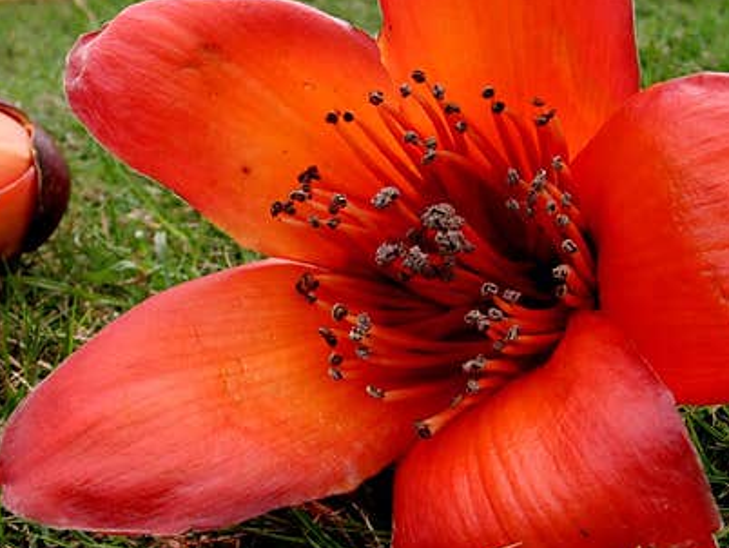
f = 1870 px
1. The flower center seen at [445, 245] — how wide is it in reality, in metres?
0.041
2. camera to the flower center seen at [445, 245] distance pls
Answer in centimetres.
22.6
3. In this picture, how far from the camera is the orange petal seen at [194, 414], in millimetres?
223
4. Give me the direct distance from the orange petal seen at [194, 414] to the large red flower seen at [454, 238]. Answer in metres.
0.038
